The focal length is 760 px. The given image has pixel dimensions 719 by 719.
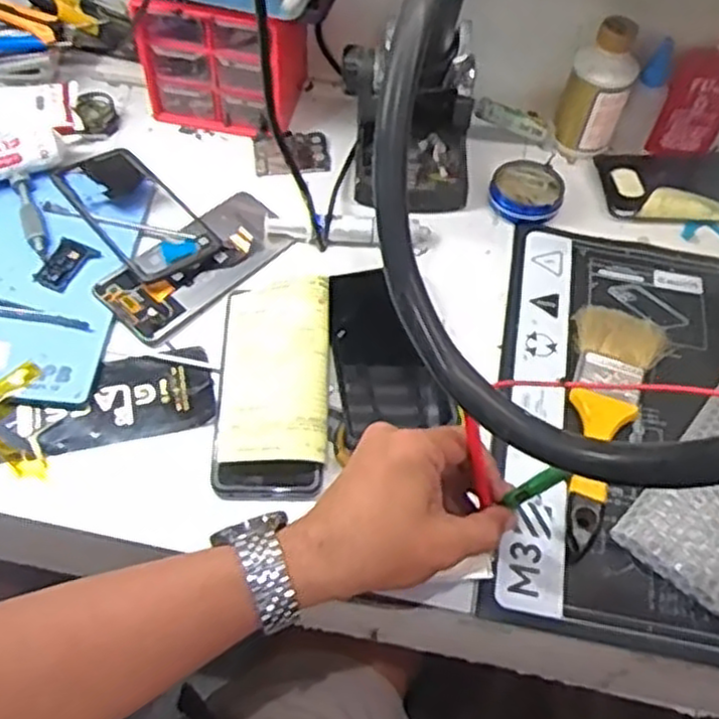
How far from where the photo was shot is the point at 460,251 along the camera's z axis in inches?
25.23

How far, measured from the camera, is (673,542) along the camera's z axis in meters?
0.48

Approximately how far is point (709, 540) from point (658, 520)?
0.03 meters

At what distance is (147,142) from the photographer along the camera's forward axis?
2.322 feet

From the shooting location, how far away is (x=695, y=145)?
27.40 inches

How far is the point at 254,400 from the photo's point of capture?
0.53m

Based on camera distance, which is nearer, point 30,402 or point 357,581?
point 357,581

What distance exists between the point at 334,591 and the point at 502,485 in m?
0.12

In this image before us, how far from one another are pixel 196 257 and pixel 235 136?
0.16 meters

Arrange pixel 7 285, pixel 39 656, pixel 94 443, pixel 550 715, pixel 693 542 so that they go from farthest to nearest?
pixel 550 715 > pixel 7 285 > pixel 94 443 > pixel 693 542 > pixel 39 656

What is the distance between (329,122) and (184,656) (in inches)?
19.65

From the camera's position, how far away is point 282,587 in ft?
1.35

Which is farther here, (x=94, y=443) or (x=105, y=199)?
(x=105, y=199)

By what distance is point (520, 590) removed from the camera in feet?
1.59

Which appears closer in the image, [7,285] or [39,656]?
[39,656]

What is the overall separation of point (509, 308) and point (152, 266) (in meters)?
0.29

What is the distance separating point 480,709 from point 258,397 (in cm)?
82.3

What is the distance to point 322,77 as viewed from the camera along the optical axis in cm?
75.7

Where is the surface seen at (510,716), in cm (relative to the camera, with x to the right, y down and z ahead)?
(22.4, 53.1, 113.4)

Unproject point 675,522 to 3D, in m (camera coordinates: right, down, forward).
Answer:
(0.202, 0.104, 0.487)

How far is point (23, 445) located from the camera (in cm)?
53.2

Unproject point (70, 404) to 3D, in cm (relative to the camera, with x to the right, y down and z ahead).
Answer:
(-20.6, 3.2, 54.5)

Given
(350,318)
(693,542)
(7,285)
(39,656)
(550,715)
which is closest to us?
(39,656)
